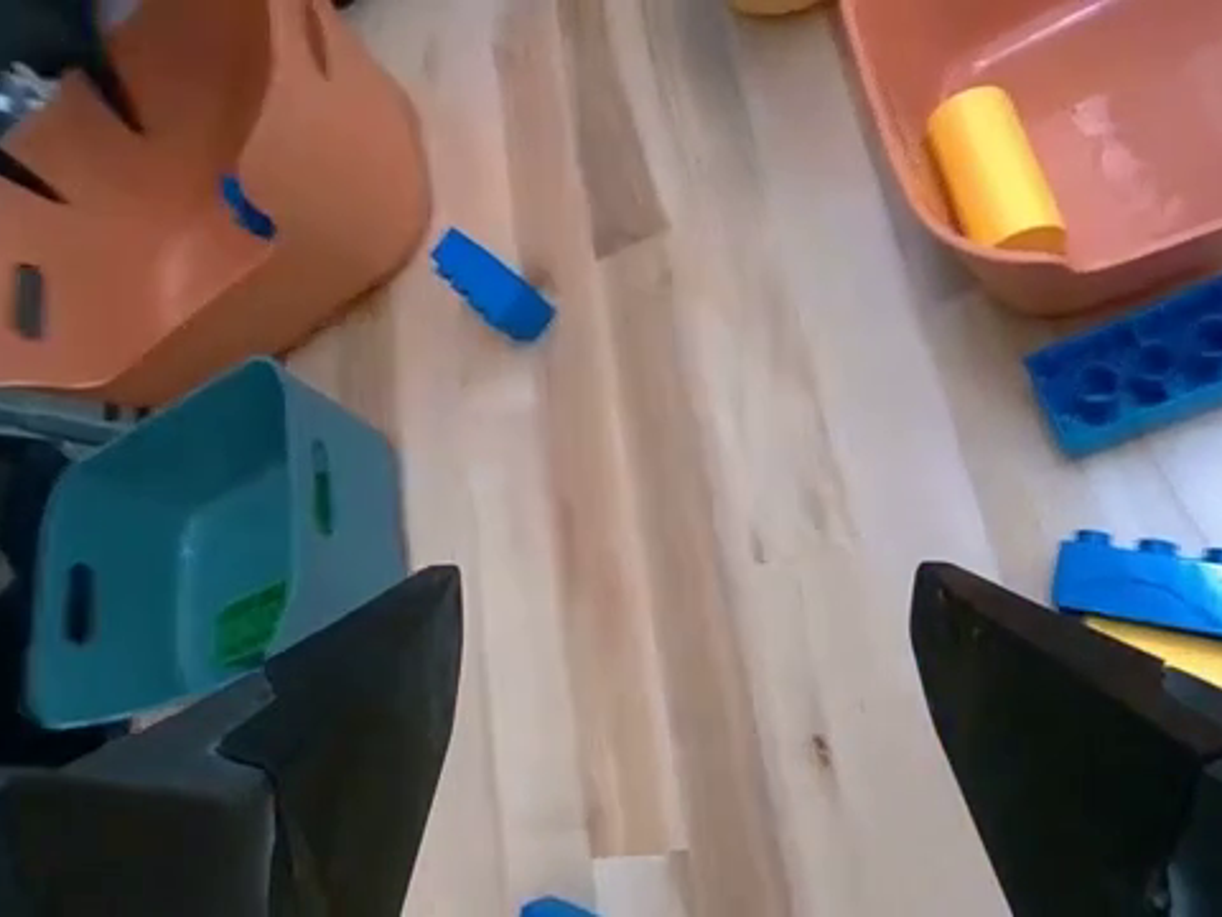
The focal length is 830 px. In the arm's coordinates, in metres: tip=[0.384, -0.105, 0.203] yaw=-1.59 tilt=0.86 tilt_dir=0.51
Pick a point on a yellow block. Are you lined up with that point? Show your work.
Yellow block: at (1006, 207)
Spot straight below the gripper: (936, 704)
Gap right in the picture ≈ 0.049 m
Gap up in the picture ≈ 0.155 m
Picture right, in the arm's axes = (cos(yaw), sin(yaw)) = (cos(-1.59), sin(-1.59)) = (-0.019, -1.000)
Picture up, in the arm's axes = (-sin(yaw), cos(yaw)) = (1.000, -0.019)
Move = gap right × picture right + gap up × picture up = 0.049 × (-0.019, -1.000) + 0.155 × (1.000, -0.019) = (0.154, -0.052) m
Goal = tip + move = (0.384, -0.105) + (0.154, -0.052) = (0.538, -0.157) m
Length of the move = √(0.154² + (-0.052)²) = 0.163 m
Lined up (within 0.02 m)? 0.163 ≥ 0.02, so no
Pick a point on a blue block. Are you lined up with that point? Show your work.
Blue block: at (1205, 347)
Spot straight below the gripper: (936, 704)
Gap right in the picture ≈ 0.093 m
Gap up in the picture ≈ 0.099 m
Picture right, in the arm's axes = (cos(yaw), sin(yaw)) = (cos(-1.59), sin(-1.59)) = (-0.019, -1.000)
Picture up, in the arm's axes = (-sin(yaw), cos(yaw)) = (1.000, -0.019)
Move = gap right × picture right + gap up × picture up = 0.093 × (-0.019, -1.000) + 0.099 × (1.000, -0.019) = (0.097, -0.095) m
Goal = tip + move = (0.384, -0.105) + (0.097, -0.095) = (0.481, -0.200) m
Length of the move = √(0.097² + (-0.095)²) = 0.136 m
Lined up (within 0.02 m)? 0.136 ≥ 0.02, so no
